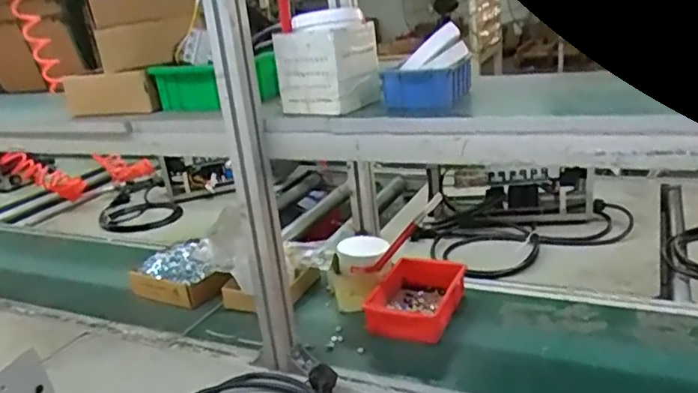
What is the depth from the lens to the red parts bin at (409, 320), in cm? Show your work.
Edge pixels: (364, 301), (461, 300)
Physical span across the line of sight ≈ 17.3 cm
Span in the image = sqrt((461 - 364)^2 + (301 - 300)^2) = 97 px
Focal length ≈ 600 px
Depth = focal length * physical span / span in the image = 600 * 17.3 / 97 = 107.0 cm
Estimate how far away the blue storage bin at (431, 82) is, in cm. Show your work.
Edge pixels: (382, 92), (471, 80)
Physical span across the line of sight ≈ 11.7 cm
Span in the image = sqrt((471 - 382)^2 + (92 - 80)^2) = 90 px
Depth = focal length * physical span / span in the image = 600 * 11.7 / 90 = 78.0 cm
